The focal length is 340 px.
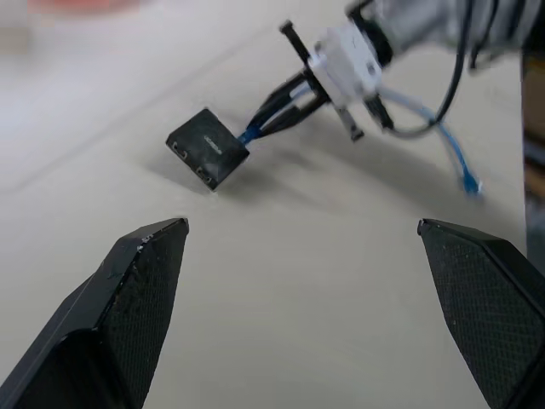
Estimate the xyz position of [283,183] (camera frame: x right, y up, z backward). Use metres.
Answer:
(0.009, 0.019, -0.282)

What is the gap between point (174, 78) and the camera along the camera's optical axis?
1.100 feet

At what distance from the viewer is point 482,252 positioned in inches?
2.83

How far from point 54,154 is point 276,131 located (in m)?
0.175

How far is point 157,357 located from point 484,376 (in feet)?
0.233

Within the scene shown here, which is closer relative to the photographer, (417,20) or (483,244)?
(483,244)

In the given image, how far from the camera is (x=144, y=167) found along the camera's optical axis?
263 mm

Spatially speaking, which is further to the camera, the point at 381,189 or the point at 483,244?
the point at 381,189

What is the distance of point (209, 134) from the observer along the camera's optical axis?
276 millimetres

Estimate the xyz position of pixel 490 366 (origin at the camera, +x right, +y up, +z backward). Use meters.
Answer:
(0.044, -0.033, -0.068)

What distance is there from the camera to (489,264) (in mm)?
70

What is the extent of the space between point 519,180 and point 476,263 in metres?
0.349

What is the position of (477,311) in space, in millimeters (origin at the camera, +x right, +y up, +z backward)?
(45, -23, -73)

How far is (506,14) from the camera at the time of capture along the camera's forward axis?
0.246 m

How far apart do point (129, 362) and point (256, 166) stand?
23.3 centimetres

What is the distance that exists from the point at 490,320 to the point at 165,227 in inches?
2.98

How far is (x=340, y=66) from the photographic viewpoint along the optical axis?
0.249 meters

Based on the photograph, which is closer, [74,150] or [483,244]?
[483,244]

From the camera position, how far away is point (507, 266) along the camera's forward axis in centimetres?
6.6

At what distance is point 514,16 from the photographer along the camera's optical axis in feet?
0.804

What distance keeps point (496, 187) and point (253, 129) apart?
0.819ft
